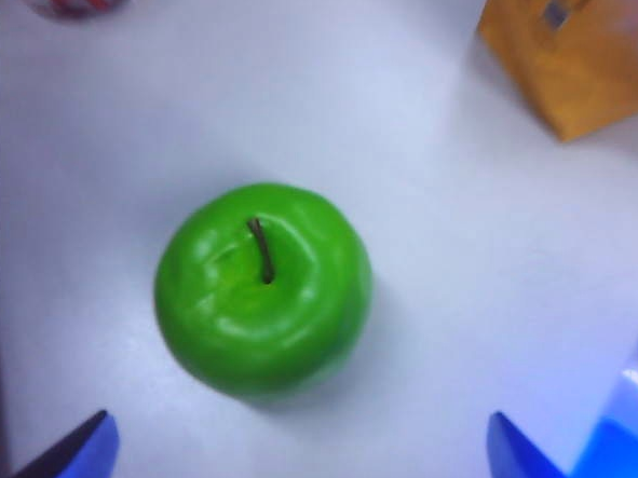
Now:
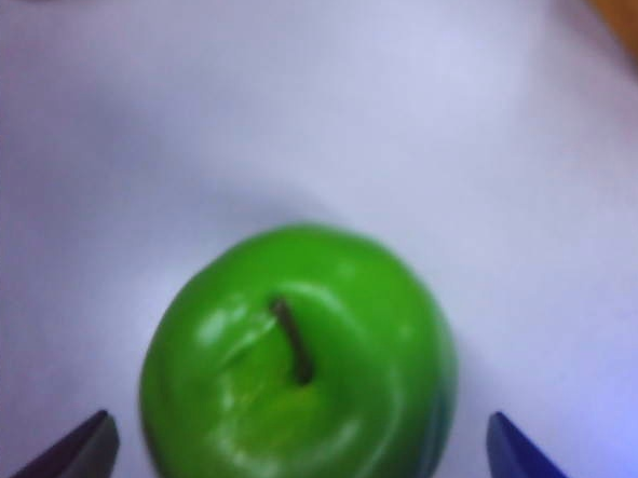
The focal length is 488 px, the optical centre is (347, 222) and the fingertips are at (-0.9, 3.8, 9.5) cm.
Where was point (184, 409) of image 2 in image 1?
[187, 285]
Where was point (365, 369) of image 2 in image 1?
[308, 271]
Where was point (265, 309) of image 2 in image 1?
[245, 226]
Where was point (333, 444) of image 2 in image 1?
[283, 315]
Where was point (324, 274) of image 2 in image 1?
[284, 210]
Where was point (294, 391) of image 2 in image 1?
[260, 285]
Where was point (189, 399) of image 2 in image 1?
[190, 279]
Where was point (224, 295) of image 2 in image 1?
[216, 219]
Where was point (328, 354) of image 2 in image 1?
[285, 260]
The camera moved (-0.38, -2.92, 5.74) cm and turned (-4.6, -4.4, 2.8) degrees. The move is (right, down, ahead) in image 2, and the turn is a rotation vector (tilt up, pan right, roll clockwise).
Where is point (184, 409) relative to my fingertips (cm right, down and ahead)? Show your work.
In image 1: (187, 285)
Lens distortion: small
Corrected for the turn = (187, 285) rotated by (4.6, 4.4, -2.8) degrees = (231, 251)
Parallax in y = 251 - 409 = -158 px
Pixels from centre = 251 - 222 = 29 px
Depth = (focal length · move down - pixels from centre · move ahead) / parallax = (488 · (-2.92) - 29 · 5.74) / (-158) = (-1424.96 - 166.46) / (-158) = -1591.42 / (-158) = 10.1 cm
Right of the camera = (x - centre x) · depth / focal length = (184 - 347) · 10.1 / 488 = -3.4 cm
Down from the camera = (y - centre y) · depth / focal length = (409 - 222) · 10.1 / 488 = 3.9 cm
From the fingertips = (right, down, depth) - fingertips = (-3.4, 3.9, 10.1) - (-0.9, 3.8, 9.5) = (-2.5, 0.1, 0.6) cm
Would the fingertips close on that exact spot? maybe
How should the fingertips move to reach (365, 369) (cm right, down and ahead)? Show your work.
In image 1: (308, 271)
Lens distortion: small
Corrected for the turn = (308, 271) rotated by (4.6, 4.4, -2.8) degrees = (347, 232)
Parallax in y = 232 - 369 = -137 px
Pixels from centre = 232 - 222 = 10 px
Depth = (focal length · move down - pixels from centre · move ahead) / parallax = (488 · (-2.92) - 10 · 5.74) / (-137) = (-1424.96 - 57.4) / (-137) = -1482.36 / (-137) = 10.8 cm
Right of the camera = (x - centre x) · depth / focal length = (365 - 347) · 10.8 / 488 = 0.4 cm
Down from the camera = (y - centre y) · depth / focal length = (369 - 222) · 10.8 / 488 = 3.3 cm
From the fingertips = (right, down, depth) - fingertips = (0.4, 3.3, 10.8) - (-0.9, 3.8, 9.5) = (1.3, -0.5, 1.3) cm
Would the fingertips close on that exact spot? maybe
